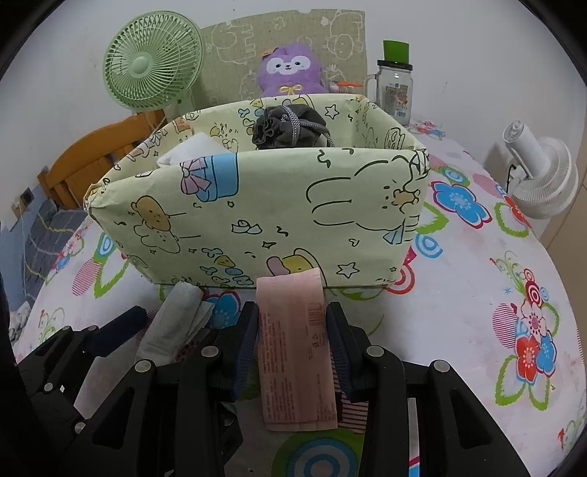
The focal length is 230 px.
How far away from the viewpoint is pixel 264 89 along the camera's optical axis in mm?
382

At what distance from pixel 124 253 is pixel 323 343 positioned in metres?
0.142

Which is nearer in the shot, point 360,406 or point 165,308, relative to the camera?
point 360,406

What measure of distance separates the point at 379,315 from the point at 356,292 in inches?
0.86

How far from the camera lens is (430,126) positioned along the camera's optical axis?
387mm

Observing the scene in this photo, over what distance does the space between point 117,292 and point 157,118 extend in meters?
0.550

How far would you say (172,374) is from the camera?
67mm

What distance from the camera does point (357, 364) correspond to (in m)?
0.071

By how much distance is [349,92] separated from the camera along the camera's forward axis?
377mm

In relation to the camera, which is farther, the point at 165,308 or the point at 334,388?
the point at 165,308

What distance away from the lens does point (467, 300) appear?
5.02 inches

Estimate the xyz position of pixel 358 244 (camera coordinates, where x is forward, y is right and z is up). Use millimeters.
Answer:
(113, 35, 3)

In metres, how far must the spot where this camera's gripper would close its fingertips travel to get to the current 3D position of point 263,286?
0.024

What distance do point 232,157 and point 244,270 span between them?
2.85 inches

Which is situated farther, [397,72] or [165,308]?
[397,72]

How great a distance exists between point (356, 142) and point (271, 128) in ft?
0.280

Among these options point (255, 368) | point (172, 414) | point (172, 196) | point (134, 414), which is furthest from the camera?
point (255, 368)

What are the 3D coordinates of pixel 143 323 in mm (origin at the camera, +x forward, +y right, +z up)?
(140, -113, -55)

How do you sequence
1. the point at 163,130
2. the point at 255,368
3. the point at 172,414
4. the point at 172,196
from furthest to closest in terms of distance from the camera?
the point at 163,130 → the point at 255,368 → the point at 172,196 → the point at 172,414

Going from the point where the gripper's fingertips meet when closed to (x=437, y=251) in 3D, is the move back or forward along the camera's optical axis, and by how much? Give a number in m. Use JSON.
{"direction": "forward", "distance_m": 0.031}

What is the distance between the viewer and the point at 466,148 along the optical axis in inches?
19.10

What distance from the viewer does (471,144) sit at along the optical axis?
1.543 feet

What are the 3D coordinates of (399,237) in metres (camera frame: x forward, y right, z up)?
(0.107, 0.055, 0.007)

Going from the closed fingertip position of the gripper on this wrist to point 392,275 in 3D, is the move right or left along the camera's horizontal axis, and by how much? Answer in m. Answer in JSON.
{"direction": "right", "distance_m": 0.061}

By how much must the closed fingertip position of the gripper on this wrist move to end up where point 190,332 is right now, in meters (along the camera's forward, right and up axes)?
(0.001, -0.067, -0.017)

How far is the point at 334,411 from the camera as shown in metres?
0.093

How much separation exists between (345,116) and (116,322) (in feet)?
0.846
